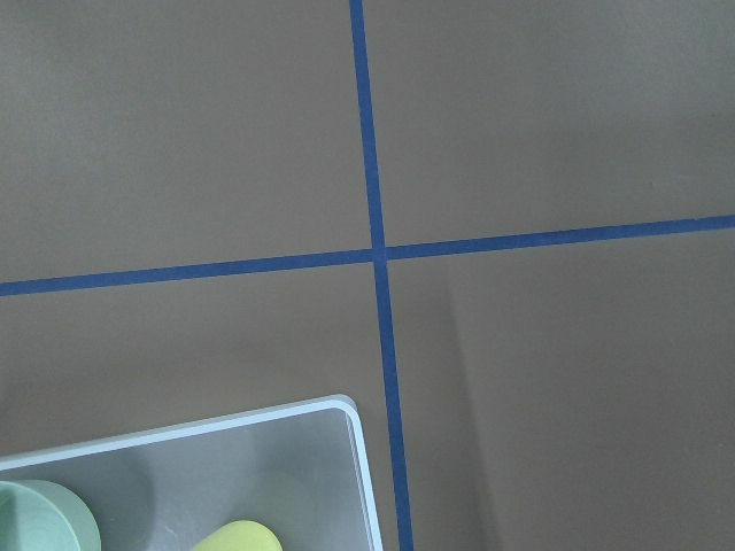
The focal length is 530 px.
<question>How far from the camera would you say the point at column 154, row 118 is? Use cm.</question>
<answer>40.8 centimeters</answer>
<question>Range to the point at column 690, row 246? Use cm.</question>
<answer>38.8 centimeters</answer>
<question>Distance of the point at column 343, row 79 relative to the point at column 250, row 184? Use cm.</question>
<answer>10.6 centimeters</answer>
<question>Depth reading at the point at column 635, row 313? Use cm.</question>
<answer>38.5 centimeters</answer>
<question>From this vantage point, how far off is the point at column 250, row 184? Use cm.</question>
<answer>40.1 centimeters</answer>
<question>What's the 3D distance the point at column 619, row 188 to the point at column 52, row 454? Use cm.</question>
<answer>45.9 centimeters</answer>
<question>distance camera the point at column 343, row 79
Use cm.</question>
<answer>40.6 centimeters</answer>
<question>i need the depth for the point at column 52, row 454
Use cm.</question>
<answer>38.8 centimeters</answer>
